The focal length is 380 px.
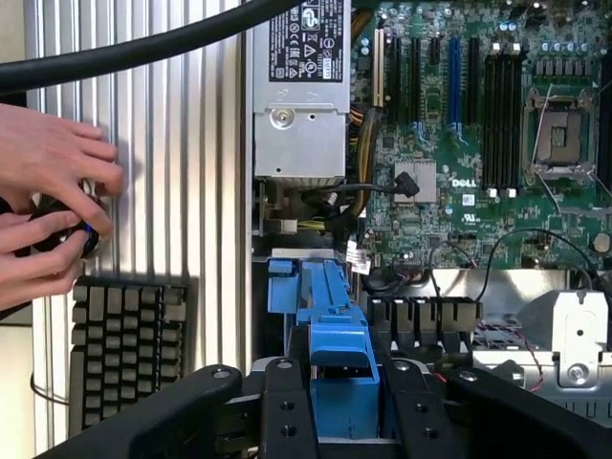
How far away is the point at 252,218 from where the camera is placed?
0.280m

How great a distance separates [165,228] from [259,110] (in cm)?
23.2

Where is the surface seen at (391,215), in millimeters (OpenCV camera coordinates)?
(93, -19, 409)

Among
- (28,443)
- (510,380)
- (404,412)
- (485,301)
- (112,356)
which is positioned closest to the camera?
(404,412)

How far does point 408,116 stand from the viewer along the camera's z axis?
40.1cm

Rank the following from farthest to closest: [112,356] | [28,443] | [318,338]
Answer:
[28,443]
[112,356]
[318,338]

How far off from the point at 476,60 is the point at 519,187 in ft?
0.464

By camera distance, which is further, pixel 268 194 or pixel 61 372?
pixel 61 372

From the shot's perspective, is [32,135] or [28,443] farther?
[28,443]

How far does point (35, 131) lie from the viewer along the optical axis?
36.0 cm

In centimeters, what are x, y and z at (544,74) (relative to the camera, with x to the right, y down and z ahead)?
(25.4, -17.0, 39.6)

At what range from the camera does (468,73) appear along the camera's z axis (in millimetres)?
397

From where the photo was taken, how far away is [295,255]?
27.1 centimetres

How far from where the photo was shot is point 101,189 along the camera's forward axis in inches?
16.03

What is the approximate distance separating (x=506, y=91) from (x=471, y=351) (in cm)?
27.1

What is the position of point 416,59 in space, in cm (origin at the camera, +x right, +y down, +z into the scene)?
(11.6, -18.2, 39.0)

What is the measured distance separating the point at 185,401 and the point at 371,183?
272mm

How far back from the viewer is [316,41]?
0.832 ft

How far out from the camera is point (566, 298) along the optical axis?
0.328 metres

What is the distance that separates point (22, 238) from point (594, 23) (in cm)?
60.6

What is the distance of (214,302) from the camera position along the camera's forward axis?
0.430m

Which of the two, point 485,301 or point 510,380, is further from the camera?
point 485,301

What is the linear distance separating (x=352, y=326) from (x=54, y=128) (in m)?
0.393
